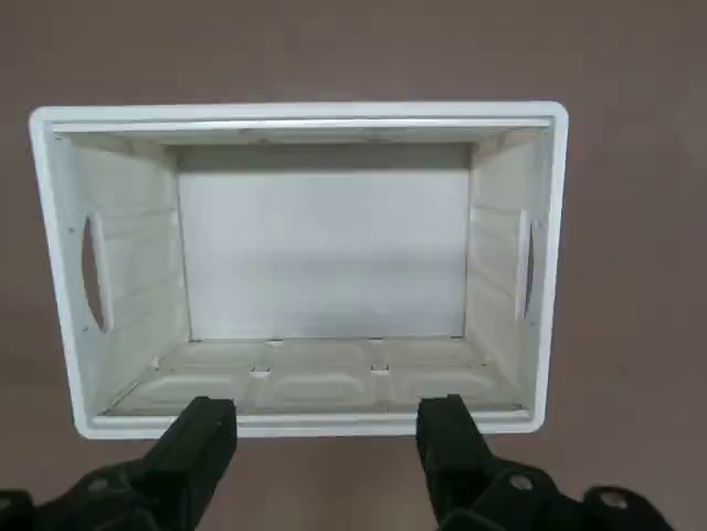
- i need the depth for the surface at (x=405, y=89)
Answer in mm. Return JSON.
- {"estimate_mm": 532}
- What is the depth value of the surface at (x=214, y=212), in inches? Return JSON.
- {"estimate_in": 20.8}
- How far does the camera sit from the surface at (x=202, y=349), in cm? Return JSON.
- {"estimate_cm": 53.1}
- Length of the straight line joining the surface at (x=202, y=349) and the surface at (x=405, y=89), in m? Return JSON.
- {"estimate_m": 0.411}
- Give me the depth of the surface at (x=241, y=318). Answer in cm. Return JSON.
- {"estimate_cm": 55.5}
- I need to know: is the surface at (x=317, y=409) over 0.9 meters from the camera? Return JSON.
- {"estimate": false}
